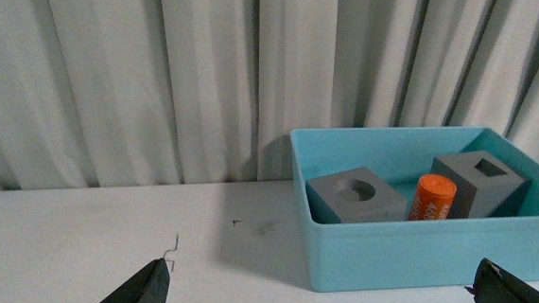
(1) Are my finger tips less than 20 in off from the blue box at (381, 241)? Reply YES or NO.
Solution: YES
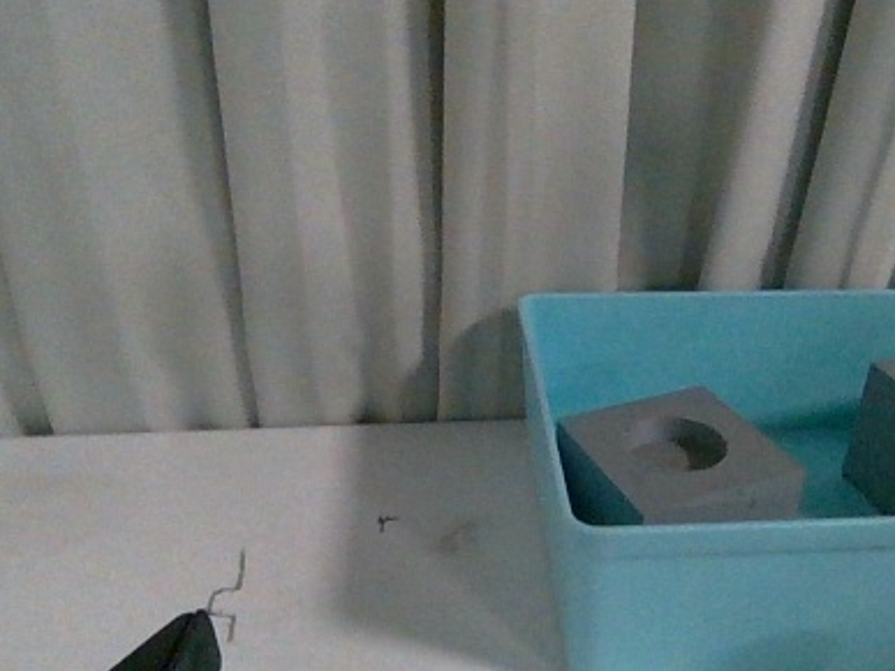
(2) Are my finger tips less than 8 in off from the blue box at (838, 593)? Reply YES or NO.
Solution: NO
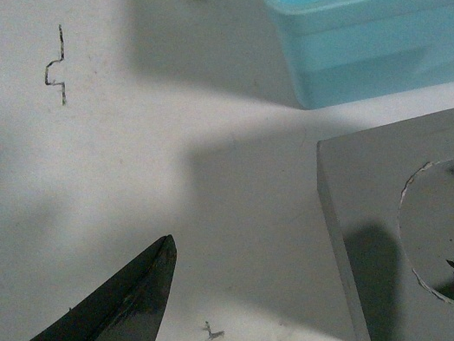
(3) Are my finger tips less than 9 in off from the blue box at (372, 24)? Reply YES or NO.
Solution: YES
